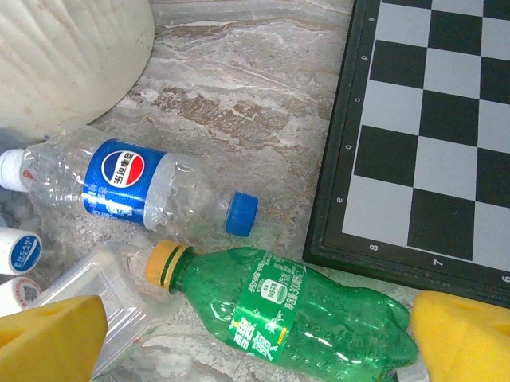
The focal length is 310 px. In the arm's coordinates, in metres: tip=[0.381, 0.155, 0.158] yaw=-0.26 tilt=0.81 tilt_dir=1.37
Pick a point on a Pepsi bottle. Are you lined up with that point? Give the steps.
Pepsi bottle: pixel (135, 187)
Going straight down, the gripper lands at: (267, 310)
Error right in the picture ~ -0.082 m
Error up in the picture ~ 0.073 m
Picture right, in the arm's axes = (cos(yaw), sin(yaw)) = (cos(-0.26), sin(-0.26)) = (0.966, -0.257)
Picture up, in the arm's axes = (-sin(yaw), cos(yaw)) = (0.257, 0.966)
Move = error right * picture right + error up * picture up = -0.082 * (0.966, -0.257) + 0.073 * (0.257, 0.966) = (-0.060, 0.092) m
New position = tip + move = (0.381, 0.155) + (-0.060, 0.092) = (0.321, 0.247) m
Distance to move = sqrt((-0.060)**2 + 0.092**2) = 0.110 m
Lined up (within 0.02 m)? 0.110 >= 0.02, so no
